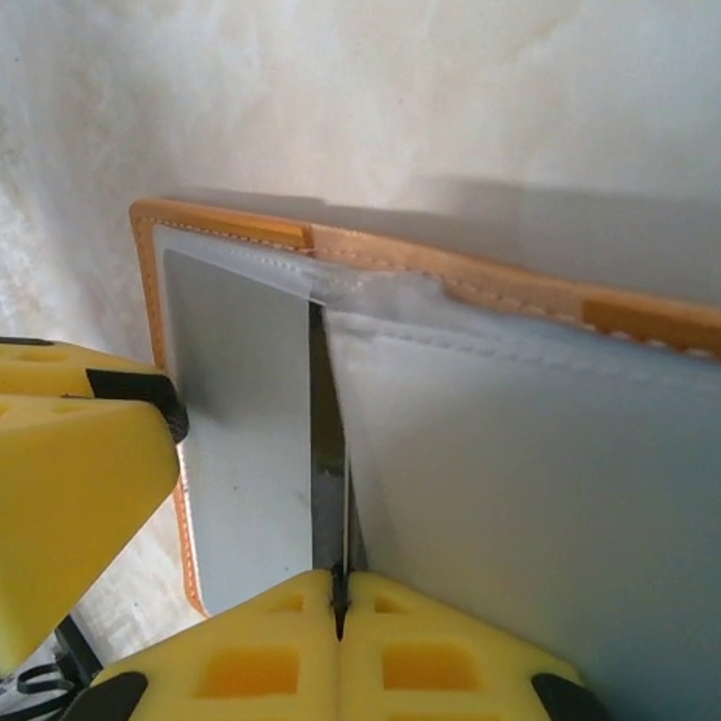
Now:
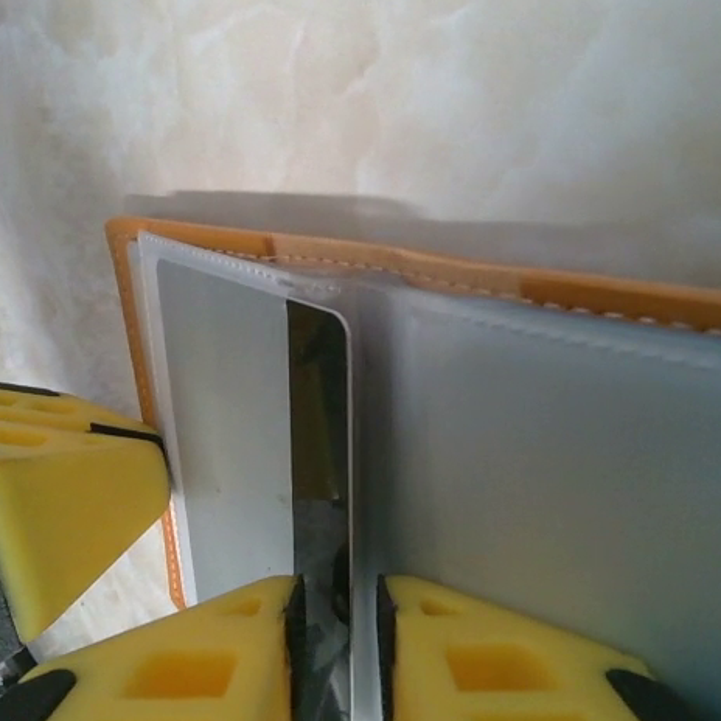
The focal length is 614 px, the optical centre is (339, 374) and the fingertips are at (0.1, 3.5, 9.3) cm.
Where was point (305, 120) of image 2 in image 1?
[447, 100]
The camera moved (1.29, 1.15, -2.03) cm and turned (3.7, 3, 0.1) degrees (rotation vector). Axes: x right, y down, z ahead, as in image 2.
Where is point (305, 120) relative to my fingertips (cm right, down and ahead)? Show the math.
Match in image 1: (447, 100)
Lens distortion: small
Corrected for the turn = (447, 100) rotated by (-3.7, -3, -0.1) degrees = (411, 148)
Disparity in x = 411 − 305 = 106 px
Pixels from centre = 411 − 339 = 72 px
Depth = (focal length × move right − pixels from centre × move ahead) / disparity = (614 × 1.29 − 72 × (-2.03)) / 106 = (792.06 − (-146.16)) / 106 = 938.22 / 106 = 8.9 cm
Right of the camera = (x − centre x) × depth / focal length = (305 − 339) × 8.9 / 614 = -0.5 cm
Down from the camera = (y − centre y) × depth / focal length = (120 − 374) × 8.9 / 614 = -3.7 cm
From the fingertips = (right, down, depth) − fingertips = (-0.5, -3.7, 8.9) − (0.1, 3.5, 9.3) = (-0.6, -7.2, -0.4) cm
If I closed now, would that point be between the fingertips? no
